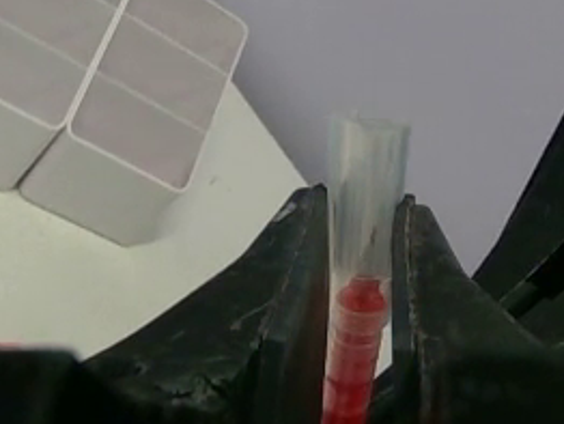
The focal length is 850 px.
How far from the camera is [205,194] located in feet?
2.44

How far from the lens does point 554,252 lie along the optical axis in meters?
0.20

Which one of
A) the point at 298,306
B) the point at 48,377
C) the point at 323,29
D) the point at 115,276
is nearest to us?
the point at 48,377

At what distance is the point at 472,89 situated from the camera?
0.78m

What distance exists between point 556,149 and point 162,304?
0.45 meters

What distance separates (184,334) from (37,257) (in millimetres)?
523

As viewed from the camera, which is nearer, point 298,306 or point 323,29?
point 298,306

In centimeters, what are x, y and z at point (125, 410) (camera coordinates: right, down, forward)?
(-0.8, 1.0, 4.5)

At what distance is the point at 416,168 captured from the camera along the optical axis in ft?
2.73

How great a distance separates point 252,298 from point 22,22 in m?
0.53

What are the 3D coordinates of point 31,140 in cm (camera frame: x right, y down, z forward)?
(-16.1, -4.8, 57.2)

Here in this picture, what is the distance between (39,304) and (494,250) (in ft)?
1.35

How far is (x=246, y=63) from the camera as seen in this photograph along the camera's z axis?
0.93m

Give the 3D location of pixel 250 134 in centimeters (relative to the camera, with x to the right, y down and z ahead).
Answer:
(-2.9, -7.8, 84.8)

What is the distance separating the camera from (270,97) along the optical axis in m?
0.92

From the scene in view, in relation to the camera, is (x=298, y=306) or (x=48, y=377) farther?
(x=298, y=306)

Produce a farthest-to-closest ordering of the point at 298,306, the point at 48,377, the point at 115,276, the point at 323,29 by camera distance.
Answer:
the point at 323,29, the point at 115,276, the point at 298,306, the point at 48,377

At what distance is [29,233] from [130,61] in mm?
139

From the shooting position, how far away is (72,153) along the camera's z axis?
0.58m

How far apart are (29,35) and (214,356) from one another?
0.53m

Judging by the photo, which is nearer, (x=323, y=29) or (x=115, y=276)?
(x=115, y=276)

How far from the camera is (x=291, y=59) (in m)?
0.89

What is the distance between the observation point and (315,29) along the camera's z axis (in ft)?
2.85
